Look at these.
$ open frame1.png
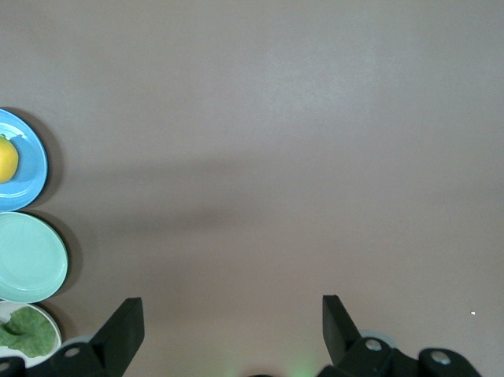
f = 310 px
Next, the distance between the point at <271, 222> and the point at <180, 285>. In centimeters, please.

24.0

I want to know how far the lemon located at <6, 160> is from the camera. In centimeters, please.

53.7

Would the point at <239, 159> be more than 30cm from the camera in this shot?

yes

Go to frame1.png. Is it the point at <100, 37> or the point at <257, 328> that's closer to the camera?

point at <100, 37>

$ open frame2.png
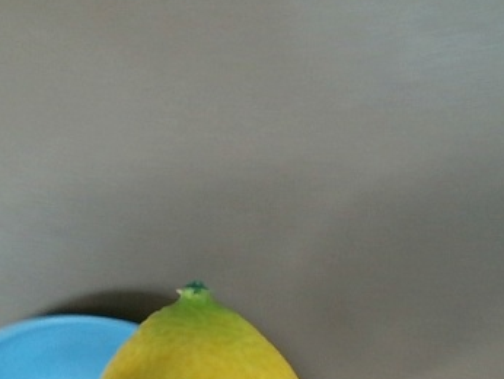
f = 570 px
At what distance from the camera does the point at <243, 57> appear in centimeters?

25.1

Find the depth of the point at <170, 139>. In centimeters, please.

25.8

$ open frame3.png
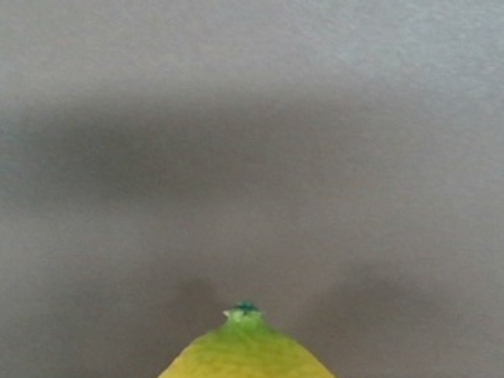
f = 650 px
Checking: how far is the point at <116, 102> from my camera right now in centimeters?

17.9

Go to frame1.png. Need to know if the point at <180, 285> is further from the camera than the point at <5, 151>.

yes

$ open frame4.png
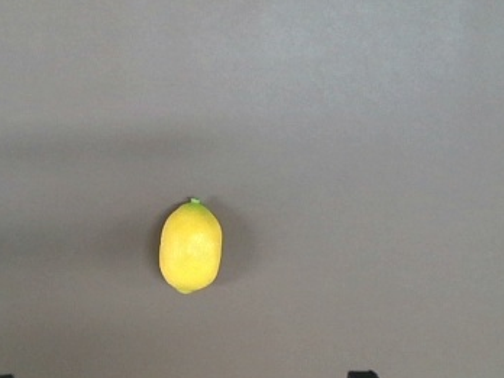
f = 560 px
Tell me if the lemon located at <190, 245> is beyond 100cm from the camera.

no

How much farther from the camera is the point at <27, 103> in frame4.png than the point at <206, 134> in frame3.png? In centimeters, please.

37.2

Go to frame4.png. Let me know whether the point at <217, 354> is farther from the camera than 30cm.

yes

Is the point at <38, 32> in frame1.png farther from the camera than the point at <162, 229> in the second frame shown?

yes

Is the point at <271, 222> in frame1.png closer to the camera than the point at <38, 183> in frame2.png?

no

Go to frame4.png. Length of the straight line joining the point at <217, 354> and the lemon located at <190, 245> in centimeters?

15.1

